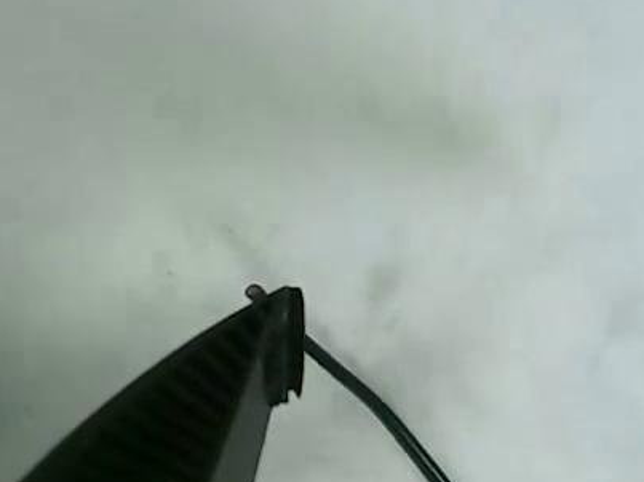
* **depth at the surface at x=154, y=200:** 0.18 m
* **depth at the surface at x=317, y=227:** 0.18 m
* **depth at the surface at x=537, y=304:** 0.18 m
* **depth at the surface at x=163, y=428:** 0.10 m
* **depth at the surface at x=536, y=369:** 0.19 m
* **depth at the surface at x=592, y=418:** 0.19 m
